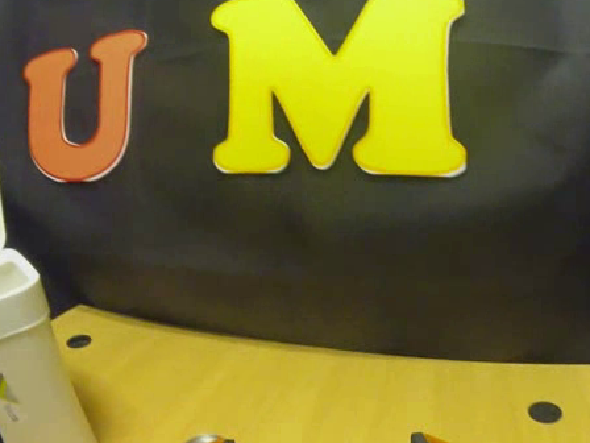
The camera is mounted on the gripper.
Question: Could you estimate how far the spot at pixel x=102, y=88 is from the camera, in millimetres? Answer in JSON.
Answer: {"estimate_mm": 670}

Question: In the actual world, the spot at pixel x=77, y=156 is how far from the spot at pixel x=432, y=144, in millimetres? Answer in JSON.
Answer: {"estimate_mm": 619}

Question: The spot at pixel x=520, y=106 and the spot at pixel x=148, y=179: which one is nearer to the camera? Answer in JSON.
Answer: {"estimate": "spot at pixel x=520, y=106"}

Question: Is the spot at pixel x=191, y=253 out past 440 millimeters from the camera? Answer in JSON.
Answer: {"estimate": true}

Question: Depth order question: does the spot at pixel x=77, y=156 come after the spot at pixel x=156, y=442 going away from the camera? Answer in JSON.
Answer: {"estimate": true}

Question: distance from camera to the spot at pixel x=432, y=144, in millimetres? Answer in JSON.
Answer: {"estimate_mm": 519}

